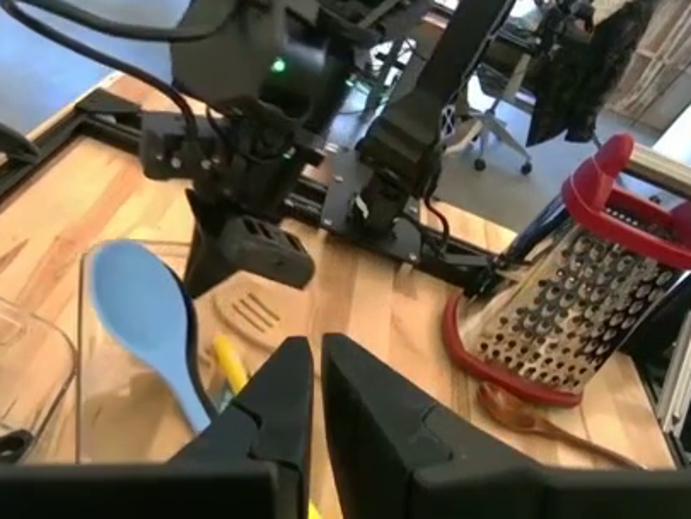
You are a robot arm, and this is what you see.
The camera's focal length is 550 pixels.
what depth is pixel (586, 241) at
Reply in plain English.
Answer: The camera is 0.497 metres from pixel (586, 241).
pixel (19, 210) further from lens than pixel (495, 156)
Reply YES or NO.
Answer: NO
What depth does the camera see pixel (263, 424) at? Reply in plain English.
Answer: That's 0.068 metres.
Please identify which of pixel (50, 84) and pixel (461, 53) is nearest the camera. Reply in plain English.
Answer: It looks like pixel (461, 53) is nearer.
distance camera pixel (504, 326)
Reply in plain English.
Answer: 0.548 metres, roughly.
